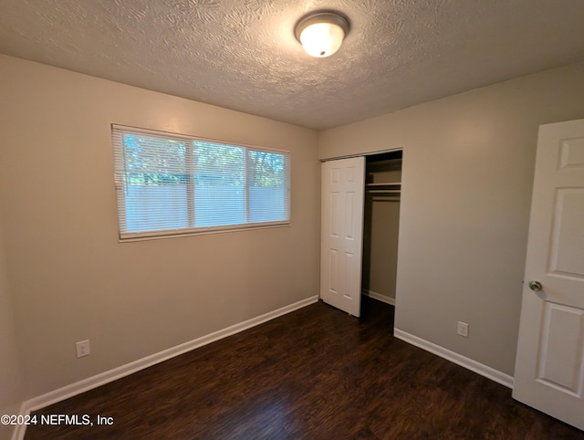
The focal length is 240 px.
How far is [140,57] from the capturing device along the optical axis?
1613 millimetres

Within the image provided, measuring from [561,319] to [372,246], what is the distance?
87.4 inches

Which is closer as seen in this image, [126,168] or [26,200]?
[26,200]

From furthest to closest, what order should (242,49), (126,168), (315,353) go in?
1. (315,353)
2. (126,168)
3. (242,49)

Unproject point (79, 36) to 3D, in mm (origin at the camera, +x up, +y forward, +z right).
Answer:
(1055, 1400, -1223)

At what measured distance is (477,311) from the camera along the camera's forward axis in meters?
2.14

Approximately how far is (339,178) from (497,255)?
1825mm

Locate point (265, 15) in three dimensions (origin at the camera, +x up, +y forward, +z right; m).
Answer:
(1.04, 1.24, -0.14)

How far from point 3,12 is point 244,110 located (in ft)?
5.59

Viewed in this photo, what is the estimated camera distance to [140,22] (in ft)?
4.20

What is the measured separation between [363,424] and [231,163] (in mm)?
2505

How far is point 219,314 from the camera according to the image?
2.66 metres

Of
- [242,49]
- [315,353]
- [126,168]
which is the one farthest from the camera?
[315,353]

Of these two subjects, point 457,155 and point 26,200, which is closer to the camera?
point 26,200

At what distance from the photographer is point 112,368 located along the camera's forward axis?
205 cm

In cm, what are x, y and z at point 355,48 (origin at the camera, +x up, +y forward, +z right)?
(106, 150, 39)

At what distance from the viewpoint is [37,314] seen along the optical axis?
1.76 metres

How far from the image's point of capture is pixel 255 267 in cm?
292

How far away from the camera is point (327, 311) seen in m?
3.33

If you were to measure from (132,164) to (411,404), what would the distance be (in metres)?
2.92

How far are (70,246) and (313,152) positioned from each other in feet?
9.09

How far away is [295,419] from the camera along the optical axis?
1694 millimetres

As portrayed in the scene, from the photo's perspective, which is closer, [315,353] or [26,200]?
[26,200]
